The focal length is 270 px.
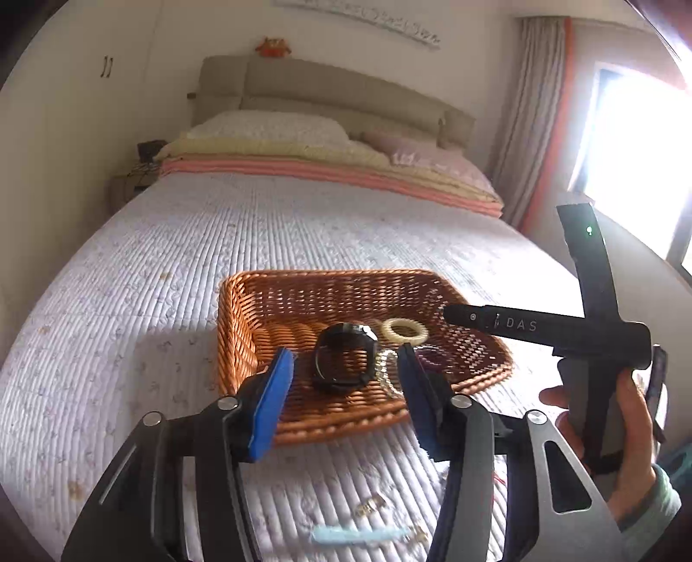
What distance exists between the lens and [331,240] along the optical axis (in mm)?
537

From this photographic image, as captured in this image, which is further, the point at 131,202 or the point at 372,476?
the point at 131,202

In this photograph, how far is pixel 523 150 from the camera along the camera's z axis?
1522 millimetres

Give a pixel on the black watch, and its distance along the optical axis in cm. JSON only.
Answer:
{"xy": [343, 363], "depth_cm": 23.6}

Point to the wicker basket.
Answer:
[242,328]

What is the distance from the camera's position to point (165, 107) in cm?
112.3

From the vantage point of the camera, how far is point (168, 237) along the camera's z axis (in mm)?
412

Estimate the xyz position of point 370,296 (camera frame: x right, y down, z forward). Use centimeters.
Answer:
(3.1, 1.3, 33.3)

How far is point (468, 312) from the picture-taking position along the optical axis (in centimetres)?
19.5

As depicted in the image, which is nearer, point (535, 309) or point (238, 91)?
point (535, 309)

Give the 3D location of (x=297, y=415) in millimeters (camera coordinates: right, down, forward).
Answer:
(-42, 111, 207)

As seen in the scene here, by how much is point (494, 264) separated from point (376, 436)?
0.631 meters

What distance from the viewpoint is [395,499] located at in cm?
16.3

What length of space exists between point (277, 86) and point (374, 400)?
1.594 meters

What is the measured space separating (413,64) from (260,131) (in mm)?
1282

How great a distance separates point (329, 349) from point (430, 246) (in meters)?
0.496

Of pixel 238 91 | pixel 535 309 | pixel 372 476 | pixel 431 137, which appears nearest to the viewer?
pixel 372 476

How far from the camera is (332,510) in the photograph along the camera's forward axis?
0.149 meters

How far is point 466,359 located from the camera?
0.950 feet
